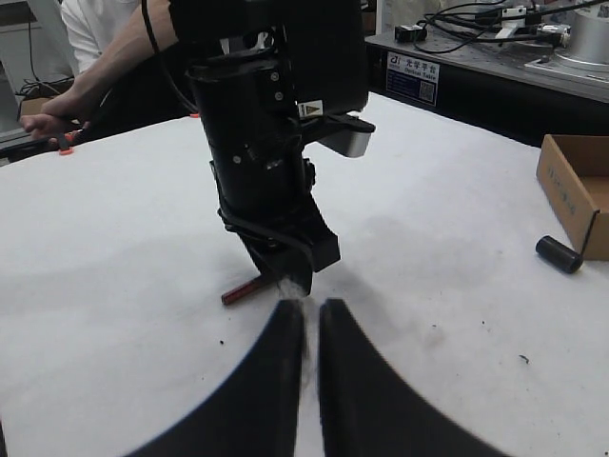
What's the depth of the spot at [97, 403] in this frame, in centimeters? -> roughly 30.8 centimeters
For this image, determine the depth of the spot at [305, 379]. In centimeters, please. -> roughly 31.5 centimeters
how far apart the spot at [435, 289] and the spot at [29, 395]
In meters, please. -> roughly 0.306 meters
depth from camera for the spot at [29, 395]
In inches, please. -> roughly 12.4 inches
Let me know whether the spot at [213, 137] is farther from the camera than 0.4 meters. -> nope
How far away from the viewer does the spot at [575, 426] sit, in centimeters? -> roughly 28.0 centimeters
